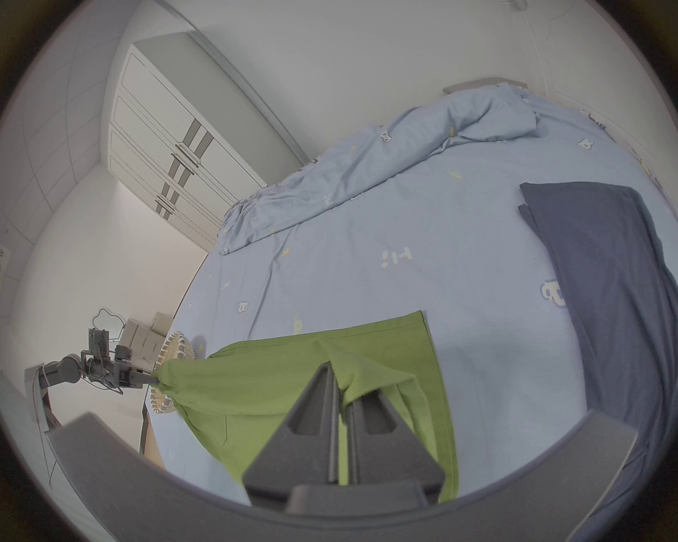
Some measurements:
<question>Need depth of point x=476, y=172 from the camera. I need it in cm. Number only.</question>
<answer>27.7</answer>
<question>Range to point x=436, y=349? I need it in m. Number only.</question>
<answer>0.178</answer>
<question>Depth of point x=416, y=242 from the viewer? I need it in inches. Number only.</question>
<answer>10.7</answer>
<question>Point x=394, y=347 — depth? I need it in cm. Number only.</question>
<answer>20.2</answer>
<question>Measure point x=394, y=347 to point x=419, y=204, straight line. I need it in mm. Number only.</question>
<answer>257</answer>
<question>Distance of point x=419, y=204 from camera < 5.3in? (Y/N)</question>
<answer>N</answer>
